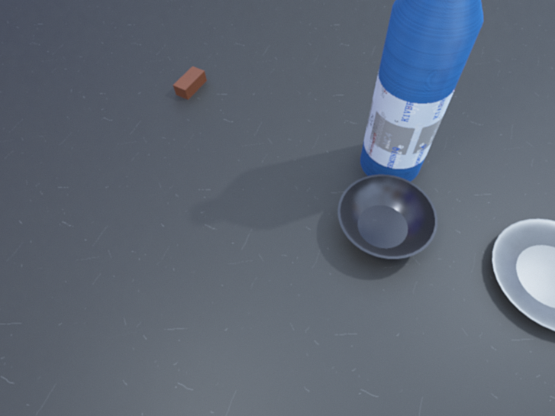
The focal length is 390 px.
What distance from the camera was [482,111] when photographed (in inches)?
24.69

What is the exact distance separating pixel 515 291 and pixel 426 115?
232 mm

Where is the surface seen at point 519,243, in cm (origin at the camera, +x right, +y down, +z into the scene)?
(30.7, 4.5, 49.0)

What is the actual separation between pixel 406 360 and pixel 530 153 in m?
0.373

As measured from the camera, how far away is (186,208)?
55.1 cm

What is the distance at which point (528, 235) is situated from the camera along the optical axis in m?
0.494

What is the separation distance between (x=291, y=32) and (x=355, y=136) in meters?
0.287

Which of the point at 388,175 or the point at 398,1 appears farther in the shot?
the point at 388,175

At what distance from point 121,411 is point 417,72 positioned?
467 millimetres

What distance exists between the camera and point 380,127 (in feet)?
1.580

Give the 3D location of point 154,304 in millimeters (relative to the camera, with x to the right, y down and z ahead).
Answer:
(-148, 117, 478)

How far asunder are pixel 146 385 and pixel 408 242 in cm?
35.0

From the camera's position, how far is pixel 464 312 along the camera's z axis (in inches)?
17.96

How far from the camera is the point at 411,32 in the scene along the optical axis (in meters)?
0.367

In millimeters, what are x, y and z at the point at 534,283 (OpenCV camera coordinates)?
(310, 91, 467)

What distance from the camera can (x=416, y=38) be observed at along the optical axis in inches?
14.48

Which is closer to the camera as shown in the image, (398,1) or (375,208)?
(398,1)

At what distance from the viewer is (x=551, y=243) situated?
0.492 metres

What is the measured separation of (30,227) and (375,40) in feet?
2.135

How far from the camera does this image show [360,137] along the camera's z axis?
0.608m
